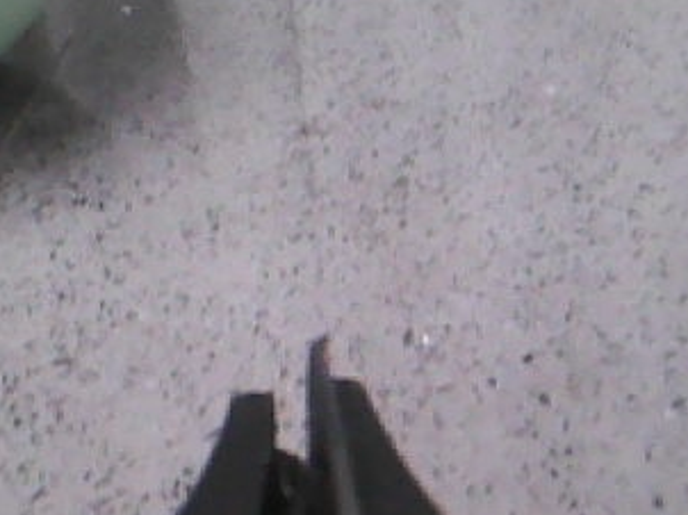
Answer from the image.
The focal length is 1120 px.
Prompt: Does the spot at (x=406, y=64) sit beyond the 60 cm mark from the camera?
A. No
B. Yes
Response: A

Prompt: From where this photo was taken, how far away is the spot at (x=591, y=165)?
A. 53 cm
B. 7 cm
C. 14 cm
D. 27 cm
Response: D

Prompt: I'd like to know the distance between the spot at (x=240, y=379) and the spot at (x=670, y=190).
A. 24 cm
B. 11 cm
C. 2 cm
D. 5 cm
Response: B

